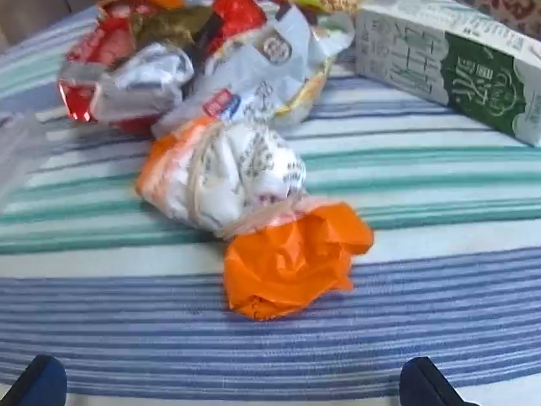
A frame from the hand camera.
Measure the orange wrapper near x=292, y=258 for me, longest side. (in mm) 52 mm
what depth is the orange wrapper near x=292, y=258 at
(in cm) 12.4 cm
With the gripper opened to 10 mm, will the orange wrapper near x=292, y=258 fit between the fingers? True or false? false
